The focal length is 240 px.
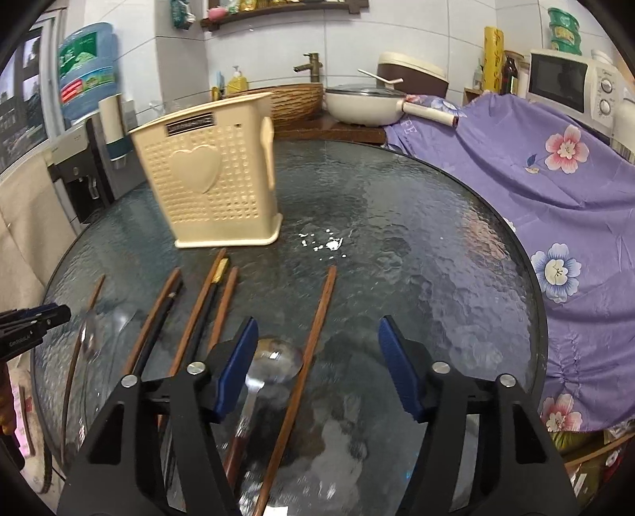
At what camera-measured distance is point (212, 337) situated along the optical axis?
0.578ft

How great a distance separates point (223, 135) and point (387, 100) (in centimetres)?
63.5

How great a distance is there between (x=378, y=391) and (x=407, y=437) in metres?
0.041

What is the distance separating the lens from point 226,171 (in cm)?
20.8

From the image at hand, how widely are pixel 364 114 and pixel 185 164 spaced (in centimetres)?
63.2

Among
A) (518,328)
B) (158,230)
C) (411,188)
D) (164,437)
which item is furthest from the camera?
(411,188)

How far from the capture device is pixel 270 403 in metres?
0.143

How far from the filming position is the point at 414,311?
0.640ft

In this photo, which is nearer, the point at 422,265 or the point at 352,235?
the point at 422,265

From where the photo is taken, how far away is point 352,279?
0.227 m

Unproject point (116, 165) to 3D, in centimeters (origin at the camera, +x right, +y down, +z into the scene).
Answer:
(-71.8, -32.5, 60.7)

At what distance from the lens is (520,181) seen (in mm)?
447

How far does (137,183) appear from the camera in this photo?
30.67 inches

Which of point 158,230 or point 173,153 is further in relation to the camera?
point 158,230

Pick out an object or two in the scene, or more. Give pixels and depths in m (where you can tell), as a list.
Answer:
- microwave (571, 87)
- purple flowered cloth (555, 199)
- pan (365, 105): 0.627 m
- cream perforated utensil holder (214, 178): 0.212 m
- wooden-handled spoon (274, 359): 0.162 m

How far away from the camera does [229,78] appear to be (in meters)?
0.916

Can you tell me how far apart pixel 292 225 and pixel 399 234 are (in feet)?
0.424

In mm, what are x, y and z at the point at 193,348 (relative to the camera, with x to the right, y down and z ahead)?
(-99, 74, 169)
